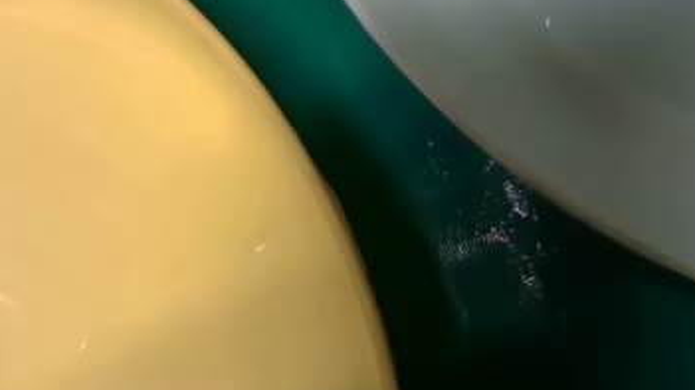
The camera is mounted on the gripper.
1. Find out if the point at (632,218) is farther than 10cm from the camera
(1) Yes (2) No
2
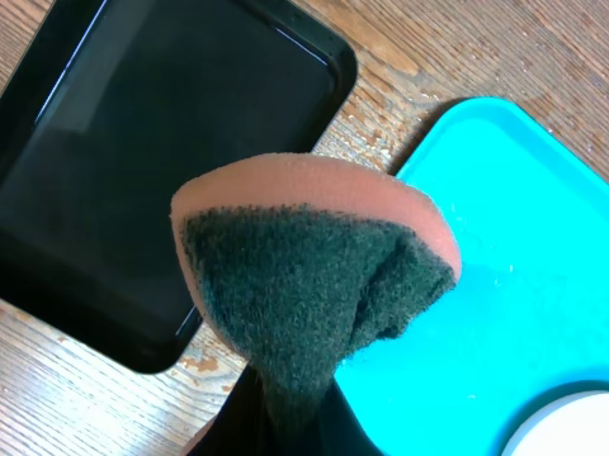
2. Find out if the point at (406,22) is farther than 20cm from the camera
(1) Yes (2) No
1
